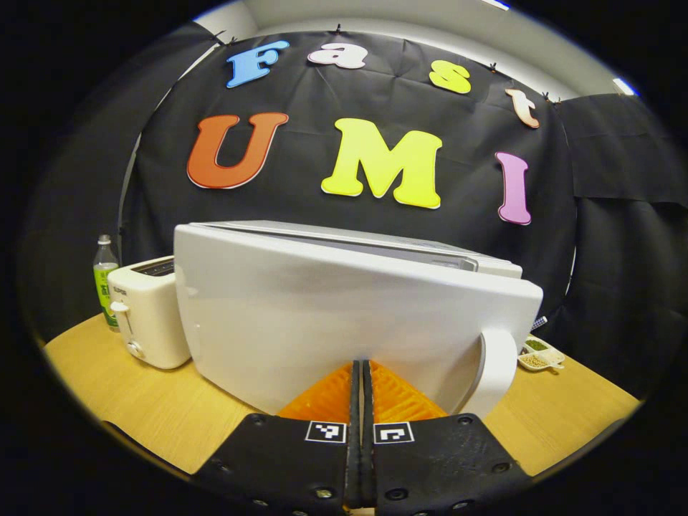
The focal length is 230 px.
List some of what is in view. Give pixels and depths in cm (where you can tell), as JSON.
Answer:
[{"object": "toaster", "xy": [142, 314]}, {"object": "door", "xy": [342, 314], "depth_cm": 14.0}, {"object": "small tray", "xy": [538, 352], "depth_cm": 33.4}, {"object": "table", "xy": [127, 400]}, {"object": "bottle", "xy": [102, 275]}, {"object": "microwave", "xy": [415, 247]}]

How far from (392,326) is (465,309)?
4.7cm

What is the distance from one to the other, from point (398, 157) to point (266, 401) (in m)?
0.676

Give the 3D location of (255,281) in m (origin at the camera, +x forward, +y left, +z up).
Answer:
(0.153, 0.063, -0.018)

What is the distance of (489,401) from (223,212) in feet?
2.213

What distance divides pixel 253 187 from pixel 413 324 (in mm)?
583

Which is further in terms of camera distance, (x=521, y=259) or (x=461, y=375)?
(x=521, y=259)

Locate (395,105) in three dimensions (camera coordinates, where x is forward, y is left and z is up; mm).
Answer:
(570, -150, 558)

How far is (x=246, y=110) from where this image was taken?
532mm

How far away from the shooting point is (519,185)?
56.0 centimetres

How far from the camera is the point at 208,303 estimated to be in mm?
175

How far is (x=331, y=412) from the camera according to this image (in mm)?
84

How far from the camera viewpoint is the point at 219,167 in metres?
0.541

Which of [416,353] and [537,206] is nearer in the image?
[416,353]

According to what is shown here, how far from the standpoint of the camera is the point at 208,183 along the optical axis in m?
0.541

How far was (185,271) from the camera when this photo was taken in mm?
178

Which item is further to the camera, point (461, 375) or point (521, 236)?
point (521, 236)

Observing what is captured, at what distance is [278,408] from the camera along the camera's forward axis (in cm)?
18.5
